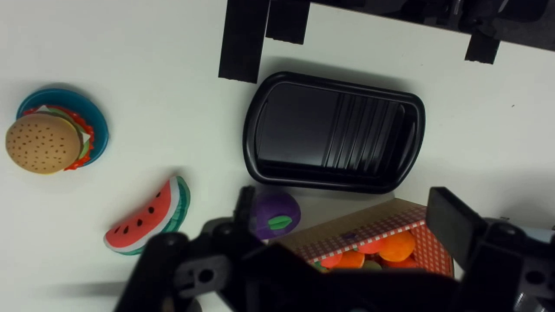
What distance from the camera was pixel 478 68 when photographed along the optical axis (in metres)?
0.482

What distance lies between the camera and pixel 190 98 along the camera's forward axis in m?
0.420

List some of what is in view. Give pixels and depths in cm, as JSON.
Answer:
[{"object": "blue plate", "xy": [101, 129], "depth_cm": 40.6}, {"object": "black pan", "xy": [320, 129], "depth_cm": 45.3}, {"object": "burger", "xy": [43, 143], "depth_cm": 35.3}]

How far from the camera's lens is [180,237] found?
111mm

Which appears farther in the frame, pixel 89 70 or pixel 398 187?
pixel 398 187

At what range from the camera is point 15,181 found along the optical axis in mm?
415

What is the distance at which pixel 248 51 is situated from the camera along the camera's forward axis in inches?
16.33

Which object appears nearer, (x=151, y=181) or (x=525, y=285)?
(x=525, y=285)

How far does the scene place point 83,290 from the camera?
47.2 centimetres

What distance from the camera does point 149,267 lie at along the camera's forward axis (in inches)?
3.75

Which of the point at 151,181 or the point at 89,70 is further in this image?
the point at 151,181

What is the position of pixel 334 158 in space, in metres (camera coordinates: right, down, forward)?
(0.083, 0.002, 0.472)

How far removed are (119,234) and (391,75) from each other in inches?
17.28

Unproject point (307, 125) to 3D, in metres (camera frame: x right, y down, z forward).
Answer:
(0.041, -0.044, 0.448)

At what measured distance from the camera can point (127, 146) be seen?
42.5 centimetres

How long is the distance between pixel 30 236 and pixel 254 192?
0.314 m

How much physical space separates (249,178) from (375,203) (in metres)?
0.210

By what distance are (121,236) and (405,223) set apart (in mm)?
378
